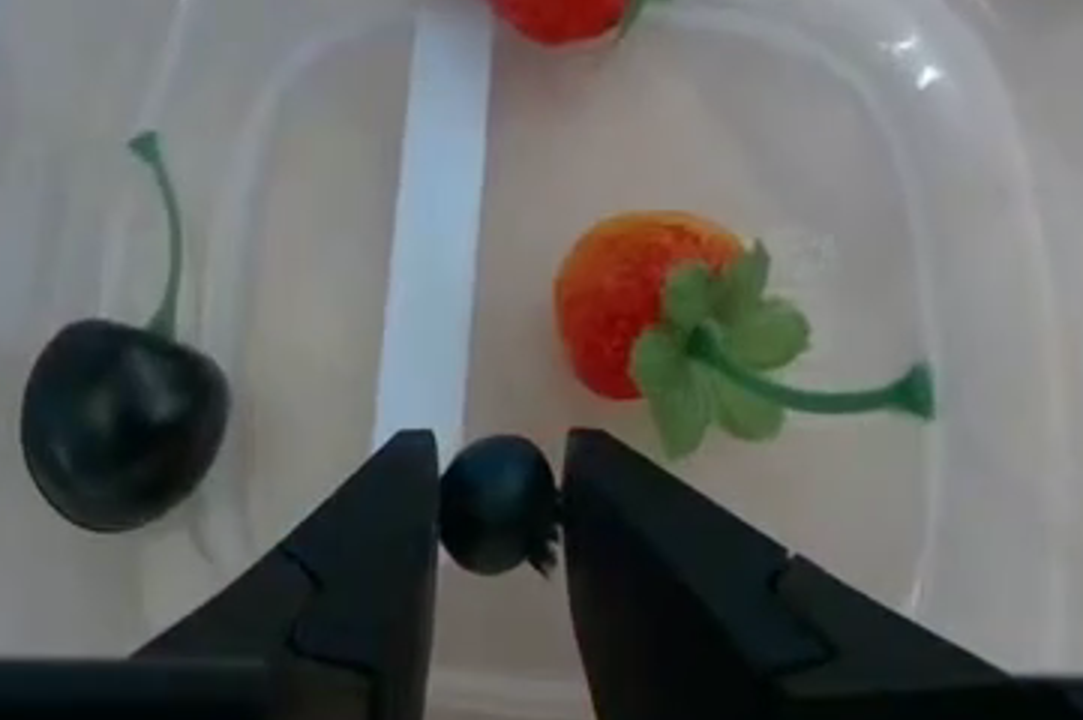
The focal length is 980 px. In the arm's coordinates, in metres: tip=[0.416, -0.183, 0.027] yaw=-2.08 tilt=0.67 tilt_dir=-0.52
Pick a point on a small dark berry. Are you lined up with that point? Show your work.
Small dark berry: at (496, 502)
Going straight down, the gripper lands at: (506, 474)
Error right in the picture: about -0.002 m
Error up in the picture: about -0.005 m
Picture right, in the arm's axes = (cos(yaw), sin(yaw)) = (cos(-2.08), sin(-2.08)) = (-0.487, -0.873)
Picture up, in the arm's axes = (-sin(yaw), cos(yaw)) = (0.873, -0.487)
Move = error right * picture right + error up * picture up = -0.002 * (-0.487, -0.873) + (-0.005) * (0.873, -0.487) = (-0.003, 0.004) m
Target = tip + move = (0.416, -0.183) + (-0.003, 0.004) = (0.413, -0.179) m
Distance to move = sqrt((-0.003)^2 + 0.004^2) = 0.005 m
Lined up (within 0.02 m)? 0.005 < 0.02, so yes
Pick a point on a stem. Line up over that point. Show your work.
Stem: at (169, 268)
Going straight down, the gripper lands at: (506, 474)
Error right in the picture: about -0.045 m
Error up in the picture: about 0.032 m
Picture right, in the arm's axes = (cos(yaw), sin(yaw)) = (cos(-2.08), sin(-2.08)) = (-0.487, -0.873)
Picture up, in the arm's axes = (-sin(yaw), cos(yaw)) = (0.873, -0.487)
Move = error right * picture right + error up * picture up = -0.045 * (-0.487, -0.873) + 0.032 * (0.873, -0.487) = (0.050, 0.024) m
Target = tip + move = (0.416, -0.183) + (0.050, 0.024) = (0.466, -0.159) m
Distance to move = sqrt(0.050^2 + 0.024^2) = 0.055 m
Lined up to begin with (within 0.02 m)? 0.055 >= 0.02, so no
